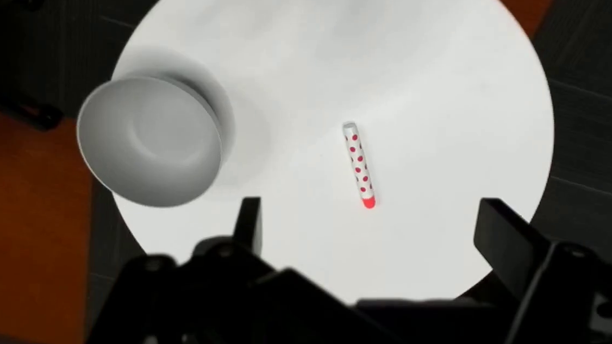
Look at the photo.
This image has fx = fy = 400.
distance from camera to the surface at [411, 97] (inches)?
19.6 in.
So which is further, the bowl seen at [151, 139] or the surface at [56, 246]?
the surface at [56, 246]
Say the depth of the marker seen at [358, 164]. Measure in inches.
It's 21.1 in away.
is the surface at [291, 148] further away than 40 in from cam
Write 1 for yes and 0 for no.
0
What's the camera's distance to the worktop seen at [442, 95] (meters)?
Around 0.498 m.
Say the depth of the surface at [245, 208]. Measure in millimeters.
Around 144 mm.
